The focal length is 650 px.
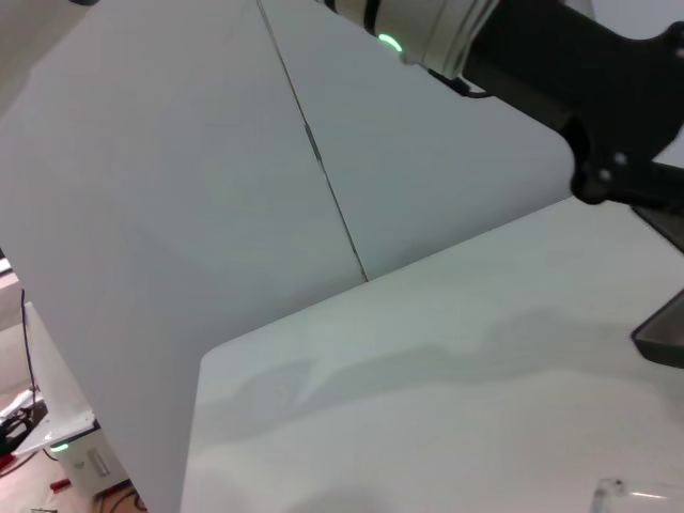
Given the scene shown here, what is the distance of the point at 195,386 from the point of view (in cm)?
85.8

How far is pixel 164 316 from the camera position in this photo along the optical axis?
0.829 meters

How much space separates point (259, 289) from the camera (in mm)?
834

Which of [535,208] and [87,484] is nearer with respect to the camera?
[535,208]

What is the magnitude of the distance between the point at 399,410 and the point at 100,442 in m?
1.707

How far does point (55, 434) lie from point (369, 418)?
5.996 ft

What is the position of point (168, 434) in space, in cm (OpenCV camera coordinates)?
(-24.2, 23.5, 87.1)

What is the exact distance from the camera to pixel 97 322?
821 millimetres

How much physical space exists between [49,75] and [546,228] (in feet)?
1.945

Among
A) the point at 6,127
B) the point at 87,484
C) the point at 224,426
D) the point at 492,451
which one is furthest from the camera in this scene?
the point at 87,484

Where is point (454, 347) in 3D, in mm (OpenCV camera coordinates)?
(89, 76, 548)

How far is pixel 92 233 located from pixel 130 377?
0.196 metres

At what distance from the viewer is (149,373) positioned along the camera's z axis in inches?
33.33

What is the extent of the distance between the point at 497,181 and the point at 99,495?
5.644 ft

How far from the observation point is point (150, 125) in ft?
2.508

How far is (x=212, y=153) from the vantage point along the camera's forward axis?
2.565 ft

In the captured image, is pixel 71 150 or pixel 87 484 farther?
pixel 87 484

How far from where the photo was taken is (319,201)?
0.812m

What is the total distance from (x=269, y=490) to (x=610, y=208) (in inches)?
20.28

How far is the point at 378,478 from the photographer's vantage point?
1.361 feet

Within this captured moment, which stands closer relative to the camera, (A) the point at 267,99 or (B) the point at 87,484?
(A) the point at 267,99

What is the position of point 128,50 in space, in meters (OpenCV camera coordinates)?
(-0.249, -0.236, 0.739)

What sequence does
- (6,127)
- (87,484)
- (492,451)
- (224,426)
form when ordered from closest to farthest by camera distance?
1. (492,451)
2. (224,426)
3. (6,127)
4. (87,484)
